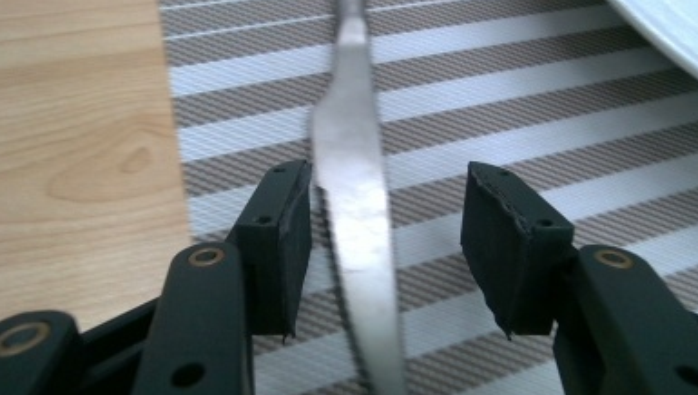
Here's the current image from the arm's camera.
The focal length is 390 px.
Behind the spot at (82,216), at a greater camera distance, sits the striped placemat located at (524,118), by 22 millimeters.
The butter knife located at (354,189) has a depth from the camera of 116 millimeters.
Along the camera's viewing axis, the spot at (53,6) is 133 millimeters out.
